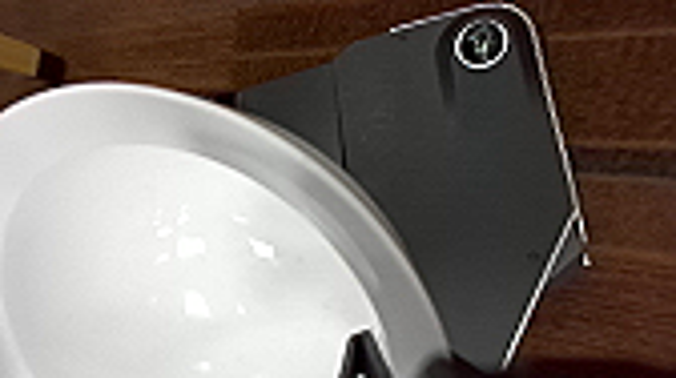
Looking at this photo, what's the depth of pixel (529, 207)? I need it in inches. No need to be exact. Relative to the camera, pixel (529, 207) sits at a depth of 14 in.
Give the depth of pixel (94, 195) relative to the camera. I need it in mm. The camera is separated from pixel (94, 195) by 148 mm.
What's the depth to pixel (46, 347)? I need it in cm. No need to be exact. The camera is separated from pixel (46, 347) by 16 cm.
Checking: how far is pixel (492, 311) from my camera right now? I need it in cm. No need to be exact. The camera sees pixel (492, 311) at a depth of 35 cm.
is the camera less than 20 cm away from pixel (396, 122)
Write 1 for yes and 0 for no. 0
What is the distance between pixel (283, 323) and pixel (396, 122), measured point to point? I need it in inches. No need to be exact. The actual distance between pixel (283, 323) and pixel (396, 122) is close to 12 in.
